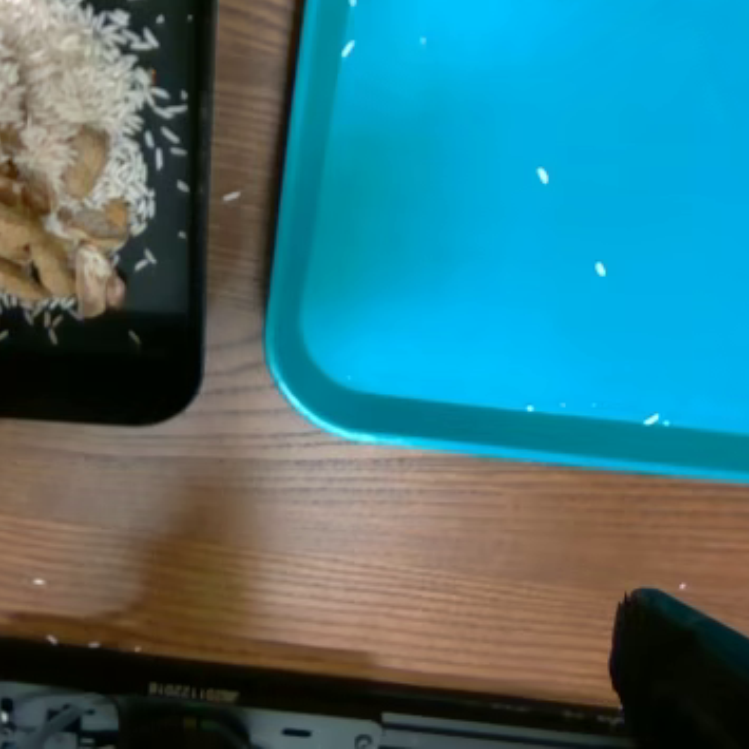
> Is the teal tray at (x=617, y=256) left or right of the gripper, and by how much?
That's 0.124 metres to the right.
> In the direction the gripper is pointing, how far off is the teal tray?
I'd say 0.182 metres.
